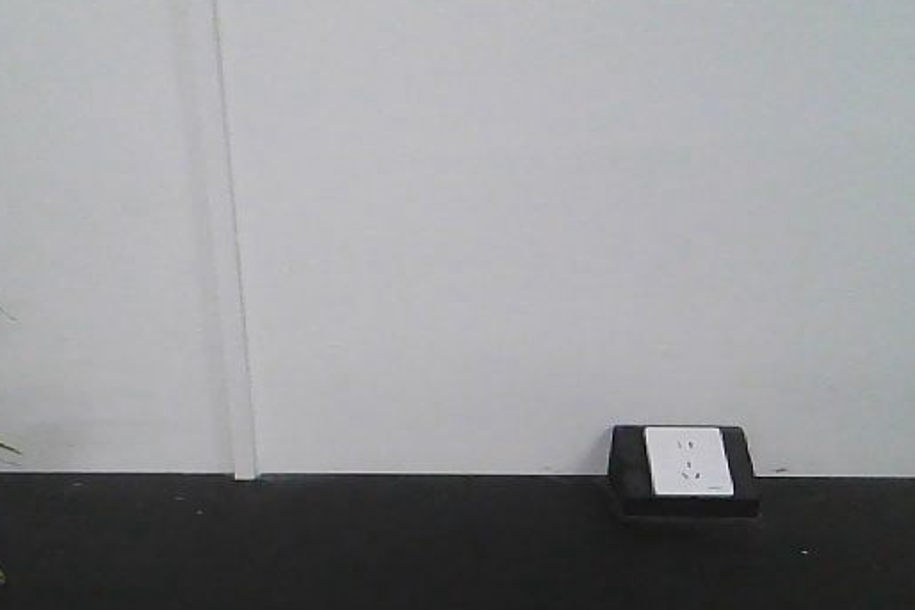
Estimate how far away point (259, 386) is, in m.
1.01
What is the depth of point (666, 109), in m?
0.88
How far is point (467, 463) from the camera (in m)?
1.05
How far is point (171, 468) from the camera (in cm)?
105.3
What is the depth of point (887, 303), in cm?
95.6
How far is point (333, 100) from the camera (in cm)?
87.6
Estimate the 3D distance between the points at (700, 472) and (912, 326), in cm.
28.1
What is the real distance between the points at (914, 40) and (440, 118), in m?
0.46
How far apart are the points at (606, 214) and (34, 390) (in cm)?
67.8
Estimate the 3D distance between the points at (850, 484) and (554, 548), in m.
0.39
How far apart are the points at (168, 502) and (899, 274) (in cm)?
84.2
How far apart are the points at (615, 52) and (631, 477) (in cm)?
44.2
